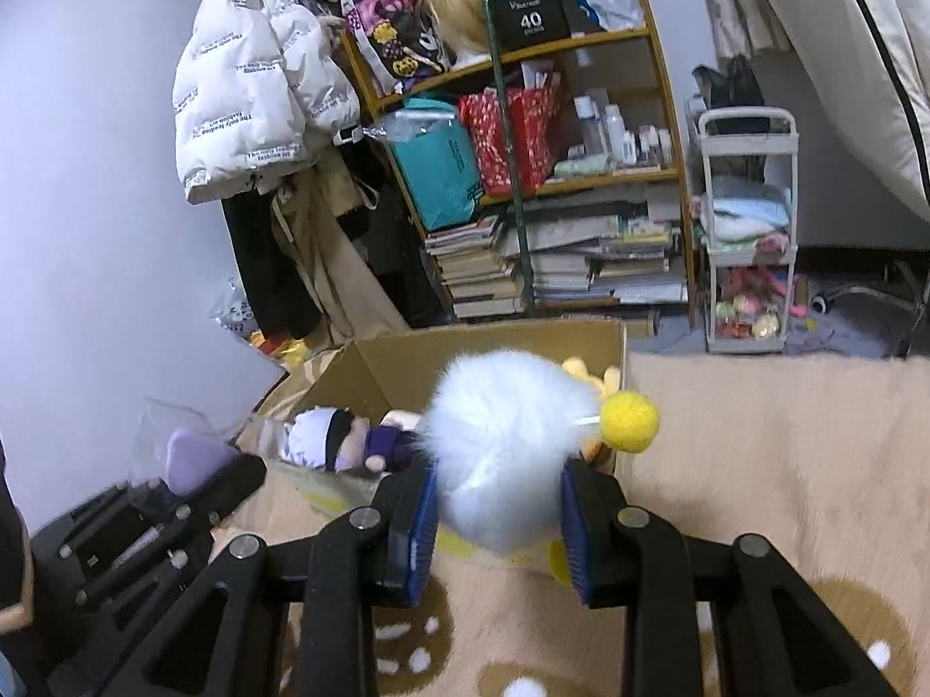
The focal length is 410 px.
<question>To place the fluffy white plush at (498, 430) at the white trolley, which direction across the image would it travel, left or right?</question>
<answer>Right</answer>
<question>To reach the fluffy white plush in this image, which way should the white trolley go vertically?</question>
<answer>Down</answer>
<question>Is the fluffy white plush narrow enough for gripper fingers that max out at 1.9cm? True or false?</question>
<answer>False</answer>
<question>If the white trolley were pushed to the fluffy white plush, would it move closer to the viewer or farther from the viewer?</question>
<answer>Closer</answer>
